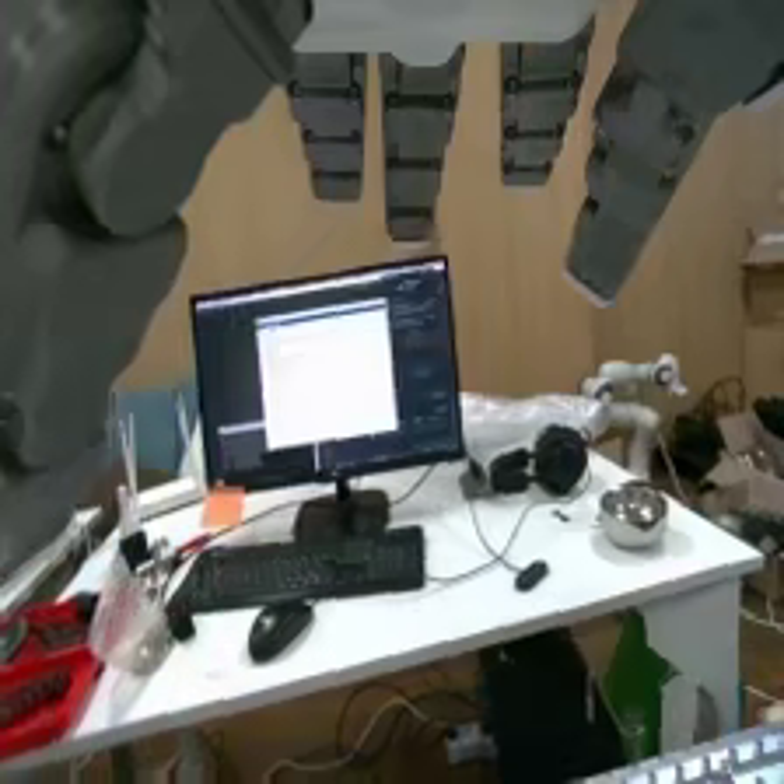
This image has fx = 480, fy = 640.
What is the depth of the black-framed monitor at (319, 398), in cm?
100.1
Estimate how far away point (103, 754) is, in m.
1.532
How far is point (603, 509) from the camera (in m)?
0.833
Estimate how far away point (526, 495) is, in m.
1.027
